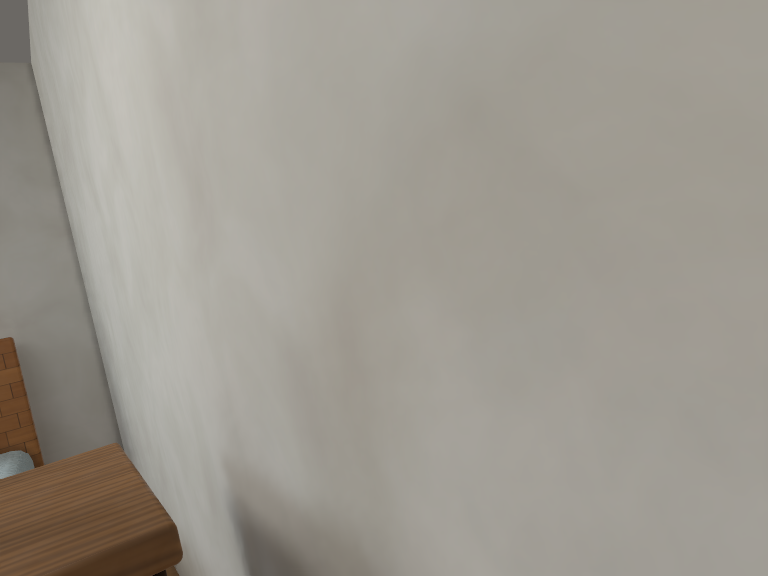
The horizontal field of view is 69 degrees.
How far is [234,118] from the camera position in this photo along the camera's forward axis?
2.275 ft

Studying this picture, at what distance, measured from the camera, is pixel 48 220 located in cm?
322.5

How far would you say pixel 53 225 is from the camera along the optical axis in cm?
323.6

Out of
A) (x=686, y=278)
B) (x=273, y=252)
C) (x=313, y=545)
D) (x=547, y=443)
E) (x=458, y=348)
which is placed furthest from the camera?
(x=313, y=545)

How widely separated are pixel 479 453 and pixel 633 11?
0.300 meters

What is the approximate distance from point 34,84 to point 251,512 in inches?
129.18

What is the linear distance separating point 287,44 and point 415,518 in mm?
467

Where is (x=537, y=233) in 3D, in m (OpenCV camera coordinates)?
(0.090, -0.032, 0.324)

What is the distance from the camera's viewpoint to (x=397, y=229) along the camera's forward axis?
0.443m

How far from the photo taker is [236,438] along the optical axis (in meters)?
1.010

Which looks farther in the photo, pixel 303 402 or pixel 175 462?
pixel 175 462

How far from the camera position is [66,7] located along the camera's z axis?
65.73 inches

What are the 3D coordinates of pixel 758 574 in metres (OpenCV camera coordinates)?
(0.173, 0.132, 0.255)

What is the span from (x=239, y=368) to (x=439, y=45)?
26.41 inches

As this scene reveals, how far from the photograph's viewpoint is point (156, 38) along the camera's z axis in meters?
0.916

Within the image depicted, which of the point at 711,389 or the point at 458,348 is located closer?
the point at 711,389

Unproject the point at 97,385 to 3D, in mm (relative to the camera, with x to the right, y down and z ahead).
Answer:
(-1700, 579, 3284)

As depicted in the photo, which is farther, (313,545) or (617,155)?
(313,545)

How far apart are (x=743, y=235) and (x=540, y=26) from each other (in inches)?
5.84

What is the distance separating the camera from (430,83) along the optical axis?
14.77 inches

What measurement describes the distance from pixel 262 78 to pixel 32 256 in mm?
3185

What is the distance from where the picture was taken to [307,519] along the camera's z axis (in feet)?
2.530

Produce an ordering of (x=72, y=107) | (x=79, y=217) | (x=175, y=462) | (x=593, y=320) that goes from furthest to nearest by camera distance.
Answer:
(x=79, y=217)
(x=72, y=107)
(x=175, y=462)
(x=593, y=320)
